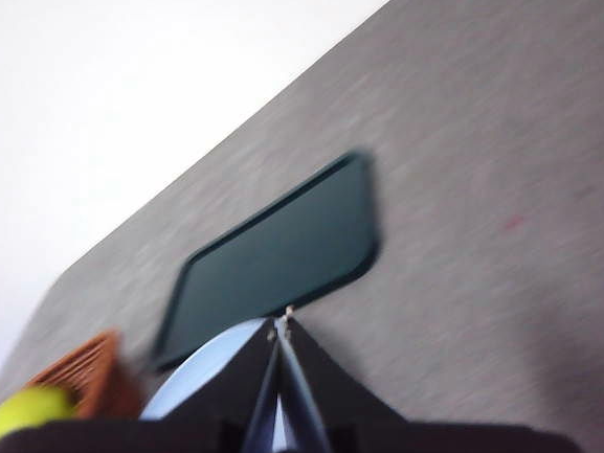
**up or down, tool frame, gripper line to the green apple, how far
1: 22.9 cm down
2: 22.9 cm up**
1

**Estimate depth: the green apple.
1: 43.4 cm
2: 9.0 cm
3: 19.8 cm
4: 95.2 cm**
1

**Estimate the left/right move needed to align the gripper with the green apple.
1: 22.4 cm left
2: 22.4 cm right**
1

